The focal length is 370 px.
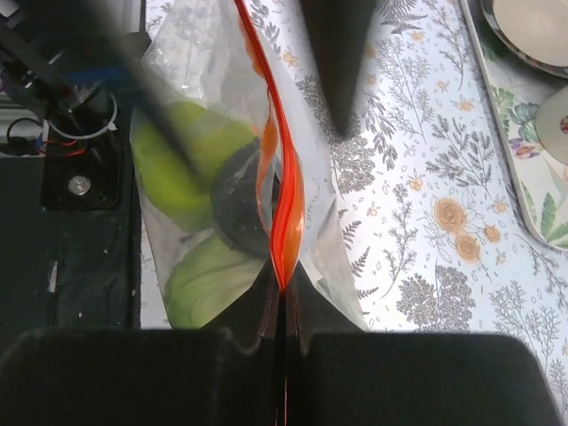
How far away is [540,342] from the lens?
0.392 meters

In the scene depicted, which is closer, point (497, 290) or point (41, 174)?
point (41, 174)

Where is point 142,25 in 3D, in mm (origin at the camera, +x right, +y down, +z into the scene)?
(-166, -219, 433)

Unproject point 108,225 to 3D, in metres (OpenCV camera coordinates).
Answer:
(-0.169, 0.012, 0.358)

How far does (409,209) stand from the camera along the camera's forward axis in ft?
1.360

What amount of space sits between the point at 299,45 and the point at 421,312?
1.126ft

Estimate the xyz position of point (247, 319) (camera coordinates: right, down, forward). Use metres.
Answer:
(-0.008, 0.024, 0.084)

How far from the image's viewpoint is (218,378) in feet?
0.110

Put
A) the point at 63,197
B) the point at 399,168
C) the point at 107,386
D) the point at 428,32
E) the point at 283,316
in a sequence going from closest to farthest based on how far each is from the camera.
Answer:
1. the point at 107,386
2. the point at 283,316
3. the point at 63,197
4. the point at 399,168
5. the point at 428,32

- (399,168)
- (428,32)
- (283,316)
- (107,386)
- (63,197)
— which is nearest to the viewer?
(107,386)

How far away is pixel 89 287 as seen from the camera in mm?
338

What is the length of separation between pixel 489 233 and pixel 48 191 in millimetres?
469

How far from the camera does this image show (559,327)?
40.1 cm

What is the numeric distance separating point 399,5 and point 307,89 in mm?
205

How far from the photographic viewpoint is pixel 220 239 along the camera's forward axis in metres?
0.188

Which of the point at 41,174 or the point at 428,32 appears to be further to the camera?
the point at 428,32

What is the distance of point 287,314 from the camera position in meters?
0.088

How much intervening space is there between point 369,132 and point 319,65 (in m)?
0.362

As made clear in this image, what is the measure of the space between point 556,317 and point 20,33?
1.819ft

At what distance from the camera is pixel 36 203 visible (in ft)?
1.153

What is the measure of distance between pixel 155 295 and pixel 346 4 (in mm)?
320

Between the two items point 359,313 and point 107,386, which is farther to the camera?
point 359,313

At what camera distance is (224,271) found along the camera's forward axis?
18.7 centimetres
